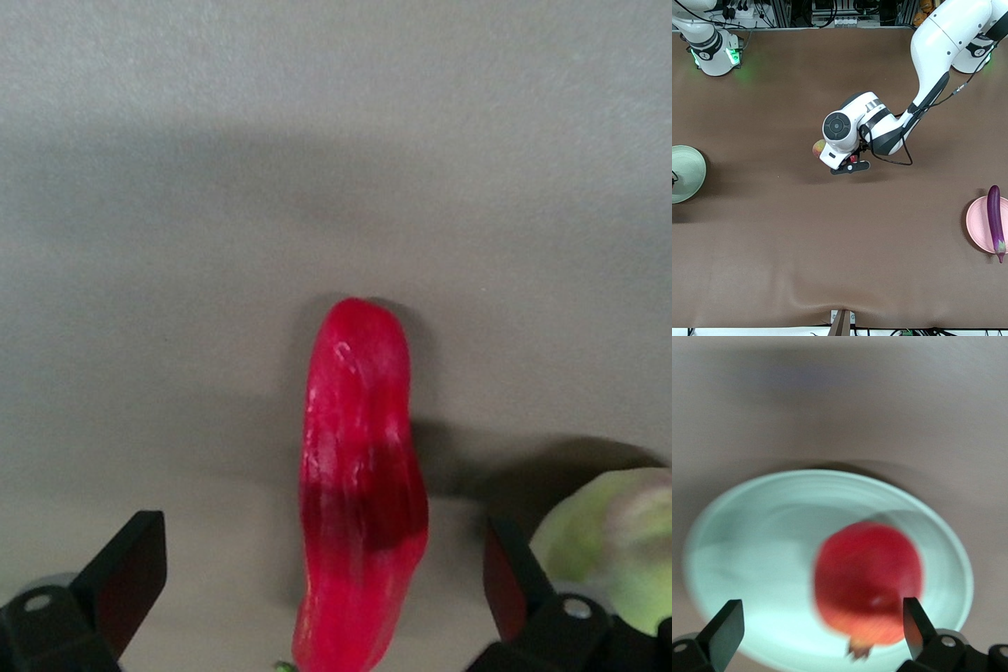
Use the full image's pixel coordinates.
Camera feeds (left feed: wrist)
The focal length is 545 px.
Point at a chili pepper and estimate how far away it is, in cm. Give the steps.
Position in the image: (359, 482)
Opposite edges: (298, 484), (424, 488)
Apparent span = √((424 − 298)² + (488 − 484)²) = 126 px
True span ≈ 3.9 cm
Distance = focal length × true span ÷ apparent span = 545 × 3.9 ÷ 126 = 16.9 cm
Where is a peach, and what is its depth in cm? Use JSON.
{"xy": [664, 552], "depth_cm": 13.1}
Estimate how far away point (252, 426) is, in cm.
18.9
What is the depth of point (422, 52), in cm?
14.1
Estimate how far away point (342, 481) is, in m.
0.159
